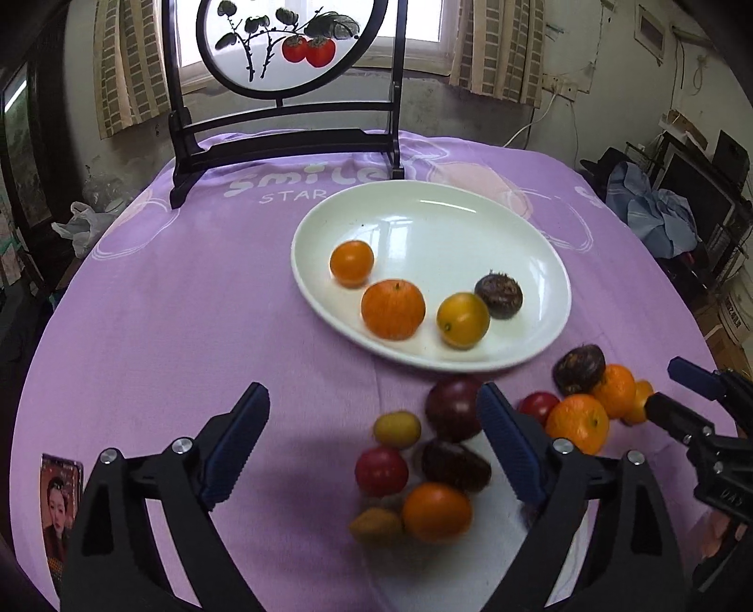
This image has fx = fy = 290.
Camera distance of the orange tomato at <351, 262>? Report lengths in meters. 0.226 meters from the camera.
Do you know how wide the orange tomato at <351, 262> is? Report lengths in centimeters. The orange tomato at <351, 262>: about 3.4 centimeters.
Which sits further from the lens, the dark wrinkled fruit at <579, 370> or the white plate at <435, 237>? Looks like the white plate.
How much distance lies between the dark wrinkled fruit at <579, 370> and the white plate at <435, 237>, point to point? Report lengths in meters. approx 0.195 meters
